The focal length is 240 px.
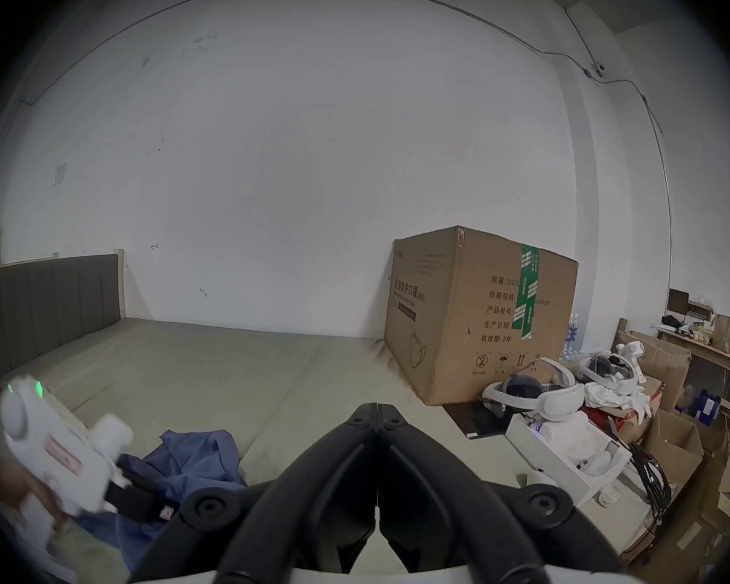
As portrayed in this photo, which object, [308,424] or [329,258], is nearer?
[308,424]

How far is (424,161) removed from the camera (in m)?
1.111

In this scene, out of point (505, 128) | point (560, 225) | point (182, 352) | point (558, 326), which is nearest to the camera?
point (558, 326)

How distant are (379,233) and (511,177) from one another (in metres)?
0.914

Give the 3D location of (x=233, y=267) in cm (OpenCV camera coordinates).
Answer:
(-62.8, -12.1, 105.1)

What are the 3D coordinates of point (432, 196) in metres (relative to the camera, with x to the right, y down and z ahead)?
(0.340, -0.490, 1.145)

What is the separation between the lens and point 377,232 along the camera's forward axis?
1137 mm

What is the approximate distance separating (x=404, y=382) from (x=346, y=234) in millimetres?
709

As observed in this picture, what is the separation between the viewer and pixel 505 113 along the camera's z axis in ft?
3.651

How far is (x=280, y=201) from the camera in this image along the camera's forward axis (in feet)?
3.427

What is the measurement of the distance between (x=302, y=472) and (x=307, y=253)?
109.7 cm

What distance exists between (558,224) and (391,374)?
154.2 cm

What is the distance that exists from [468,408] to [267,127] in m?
1.445

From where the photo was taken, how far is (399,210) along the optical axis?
3.722 ft

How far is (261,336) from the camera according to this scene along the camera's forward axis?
1.000 meters

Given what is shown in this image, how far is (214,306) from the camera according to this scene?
1056 millimetres

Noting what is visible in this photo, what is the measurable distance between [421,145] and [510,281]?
2.939 feet

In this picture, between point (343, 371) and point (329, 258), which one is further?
point (329, 258)

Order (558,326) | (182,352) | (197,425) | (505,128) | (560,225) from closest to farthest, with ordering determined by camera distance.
(197,425)
(558,326)
(182,352)
(505,128)
(560,225)

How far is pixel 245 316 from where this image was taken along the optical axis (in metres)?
1.090

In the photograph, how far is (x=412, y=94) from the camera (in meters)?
1.040

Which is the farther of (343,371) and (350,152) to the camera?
(350,152)

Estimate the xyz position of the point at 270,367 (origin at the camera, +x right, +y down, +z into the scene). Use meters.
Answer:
(-0.313, 0.243, 0.731)
